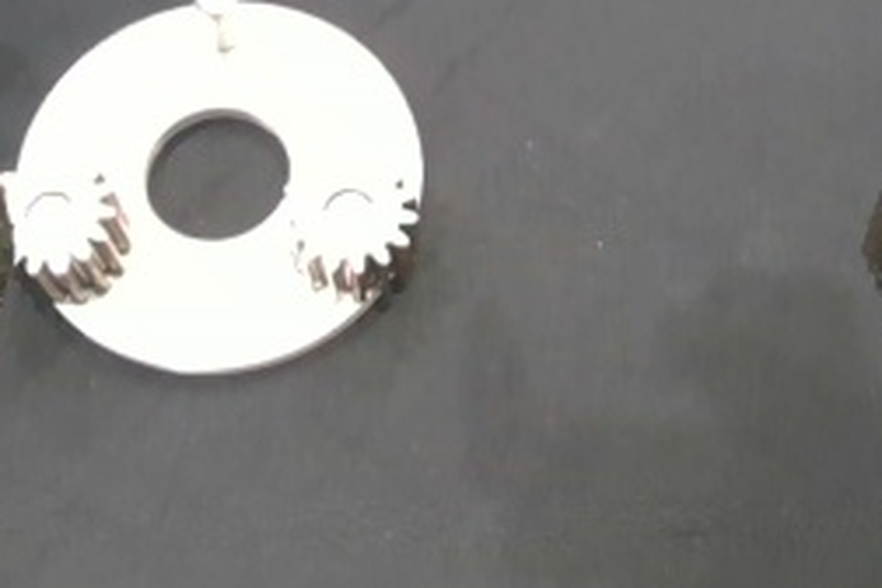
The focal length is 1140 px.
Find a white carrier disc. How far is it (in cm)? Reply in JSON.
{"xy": [215, 299], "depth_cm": 36.7}
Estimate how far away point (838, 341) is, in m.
0.356
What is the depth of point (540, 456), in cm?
34.8
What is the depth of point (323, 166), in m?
0.383
